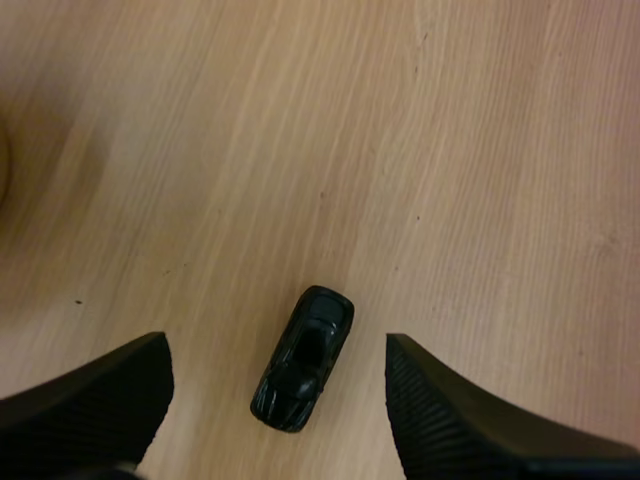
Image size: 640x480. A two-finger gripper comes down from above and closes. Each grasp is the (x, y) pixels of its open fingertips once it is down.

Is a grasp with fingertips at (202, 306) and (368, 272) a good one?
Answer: No

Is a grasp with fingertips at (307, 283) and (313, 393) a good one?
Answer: No

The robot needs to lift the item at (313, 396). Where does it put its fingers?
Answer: [[256, 333], [348, 376]]

